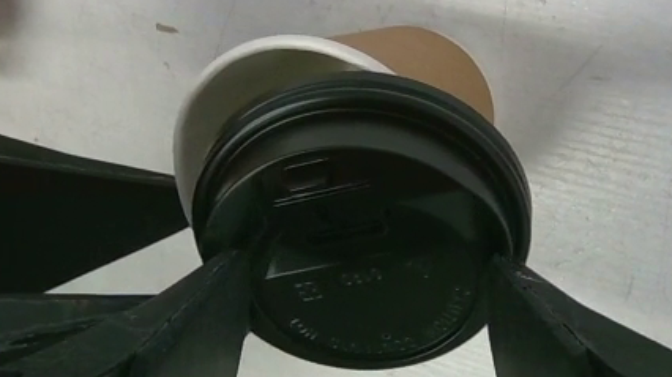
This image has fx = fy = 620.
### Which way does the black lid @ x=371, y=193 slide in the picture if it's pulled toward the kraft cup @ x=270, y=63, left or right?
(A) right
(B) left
B

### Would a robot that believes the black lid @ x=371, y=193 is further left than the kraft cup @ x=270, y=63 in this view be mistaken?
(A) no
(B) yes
B

